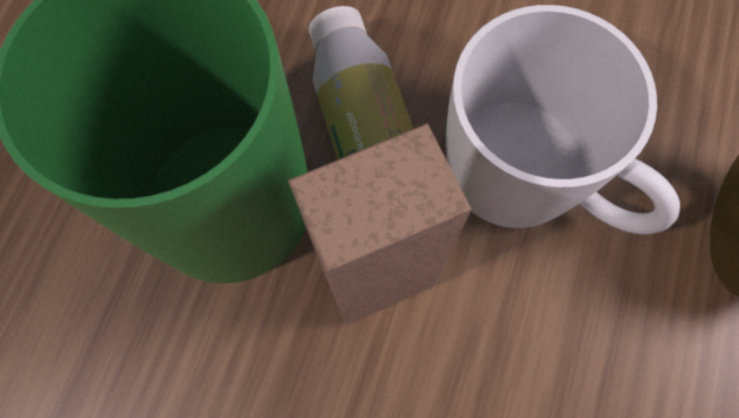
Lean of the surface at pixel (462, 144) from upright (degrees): 2
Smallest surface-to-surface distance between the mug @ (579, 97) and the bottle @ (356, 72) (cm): 1
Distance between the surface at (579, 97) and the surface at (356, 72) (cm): 12
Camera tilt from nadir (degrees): 17
